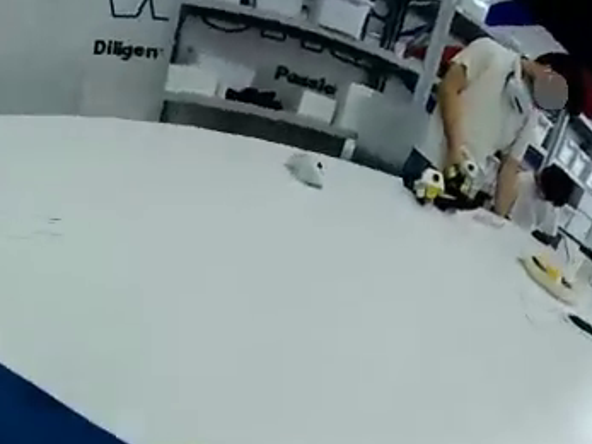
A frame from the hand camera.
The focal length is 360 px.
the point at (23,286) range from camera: 0.245 m
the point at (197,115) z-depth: 2.238 m
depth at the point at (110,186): 0.465 m
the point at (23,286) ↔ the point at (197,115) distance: 2.168 m
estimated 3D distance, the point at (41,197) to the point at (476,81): 1.498 m
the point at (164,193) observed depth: 0.489 m
